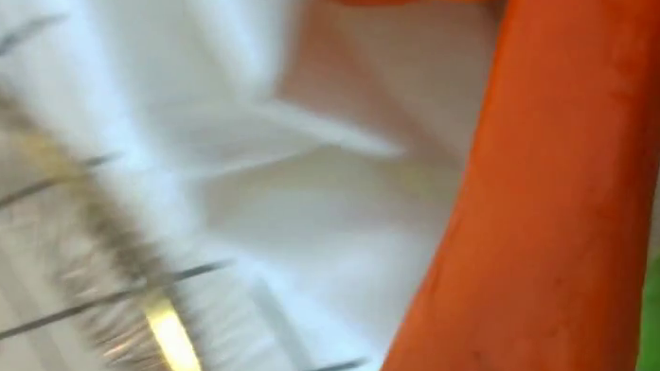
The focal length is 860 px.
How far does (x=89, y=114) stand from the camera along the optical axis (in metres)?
0.240

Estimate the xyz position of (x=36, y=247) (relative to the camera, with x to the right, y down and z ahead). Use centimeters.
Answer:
(-8.5, 1.9, 26.4)

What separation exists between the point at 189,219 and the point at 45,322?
70 mm

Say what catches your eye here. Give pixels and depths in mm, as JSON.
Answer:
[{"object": "carrot", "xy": [559, 229], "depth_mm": 107}]

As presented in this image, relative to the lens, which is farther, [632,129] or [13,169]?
[13,169]

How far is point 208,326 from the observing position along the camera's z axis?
0.245 meters

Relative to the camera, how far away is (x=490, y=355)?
0.103m

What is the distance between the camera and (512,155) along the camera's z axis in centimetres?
11.3

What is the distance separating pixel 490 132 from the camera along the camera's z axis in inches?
4.57

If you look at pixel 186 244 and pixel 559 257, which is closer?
pixel 559 257

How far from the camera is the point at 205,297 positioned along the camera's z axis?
0.797 ft

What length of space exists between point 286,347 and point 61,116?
8.7cm

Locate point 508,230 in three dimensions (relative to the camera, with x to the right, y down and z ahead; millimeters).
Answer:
(23, 6, 109)

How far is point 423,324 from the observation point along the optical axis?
10.9cm

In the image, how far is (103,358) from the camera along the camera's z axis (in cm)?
26.7

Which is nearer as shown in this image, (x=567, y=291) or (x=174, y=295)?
(x=567, y=291)

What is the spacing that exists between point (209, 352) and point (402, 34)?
11.6 centimetres
